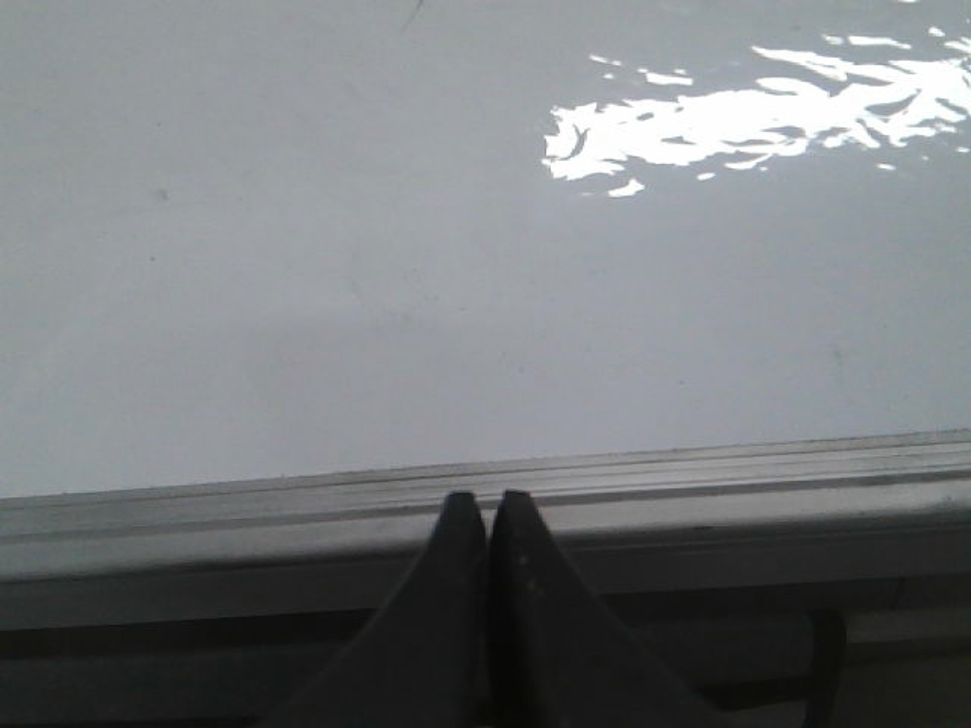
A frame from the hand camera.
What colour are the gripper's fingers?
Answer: Dark grey or black
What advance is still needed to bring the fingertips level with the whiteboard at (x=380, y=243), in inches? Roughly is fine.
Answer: About 4 inches
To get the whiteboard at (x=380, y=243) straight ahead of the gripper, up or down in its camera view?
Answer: Up
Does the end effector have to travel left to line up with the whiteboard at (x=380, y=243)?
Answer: Yes
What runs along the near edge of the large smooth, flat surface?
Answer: A ridged, metallic-looking strip runs along its near edge.
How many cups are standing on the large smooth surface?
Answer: There are no cups on the surface.
